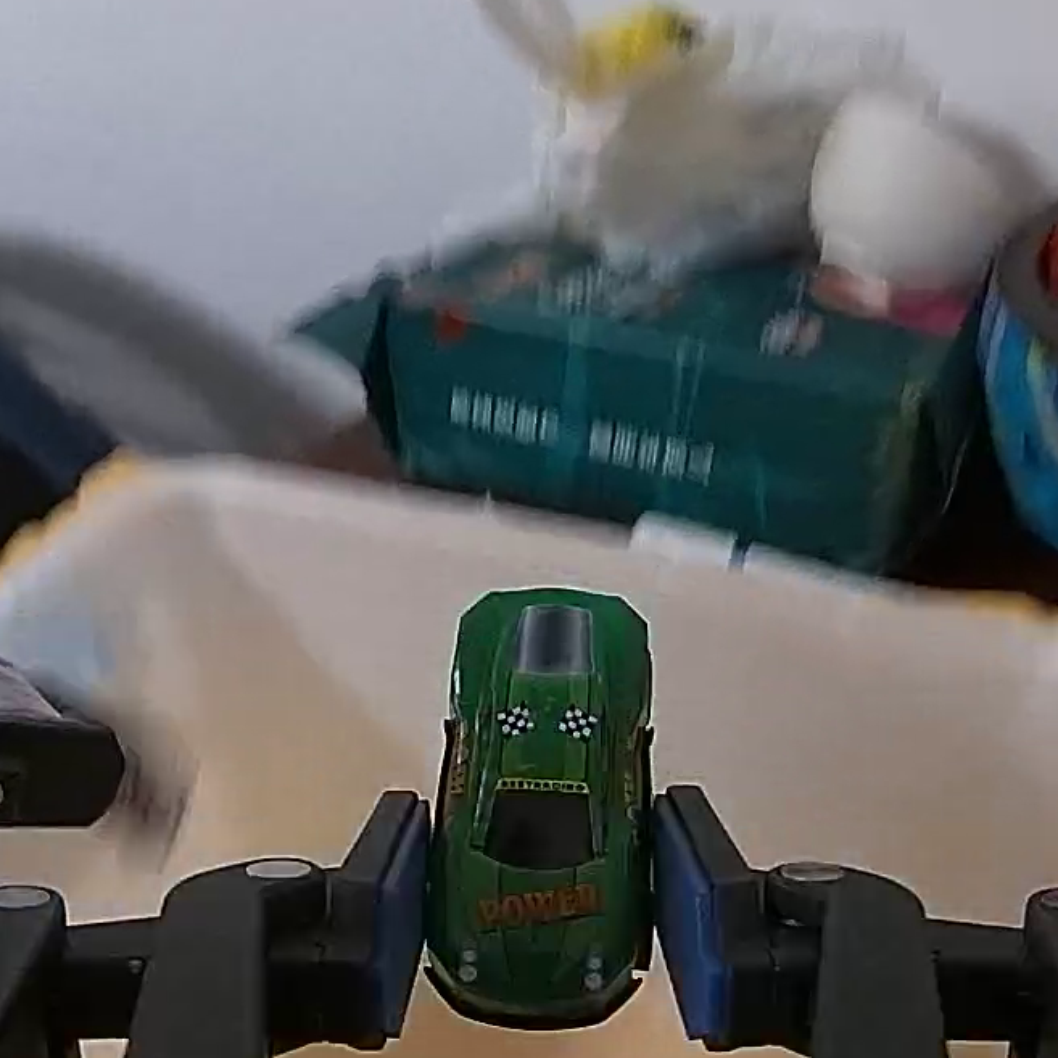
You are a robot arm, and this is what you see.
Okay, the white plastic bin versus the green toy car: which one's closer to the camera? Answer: the green toy car
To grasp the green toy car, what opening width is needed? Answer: approx. 0.023 metres
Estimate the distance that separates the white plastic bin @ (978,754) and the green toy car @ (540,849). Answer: approx. 0.137 metres
